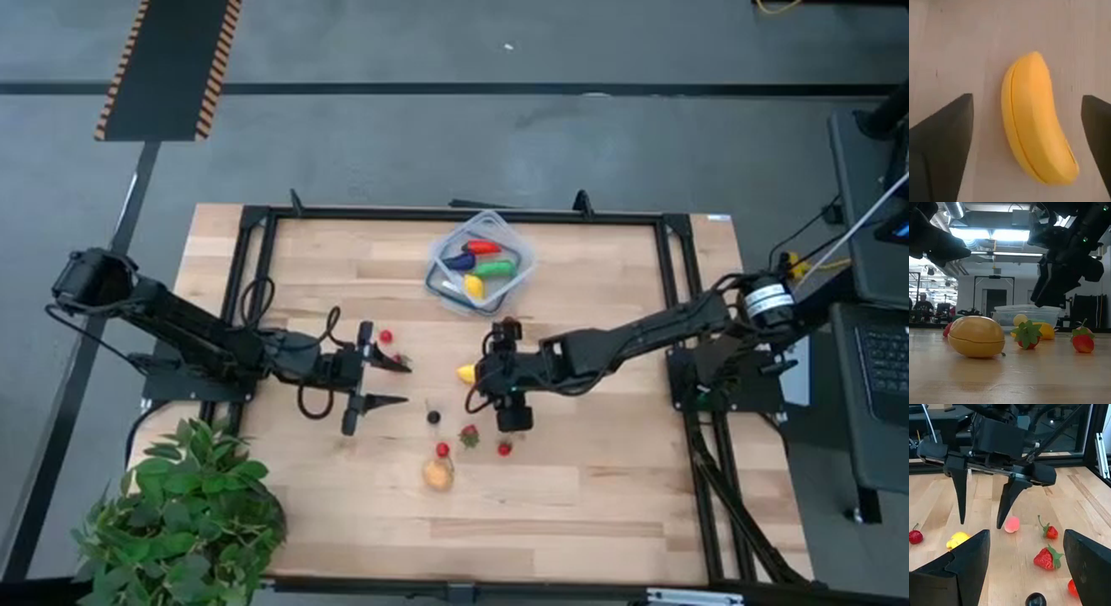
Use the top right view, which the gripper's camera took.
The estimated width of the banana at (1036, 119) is 4cm.
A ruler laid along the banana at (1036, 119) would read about 9cm.
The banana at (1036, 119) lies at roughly 15cm from the camera.
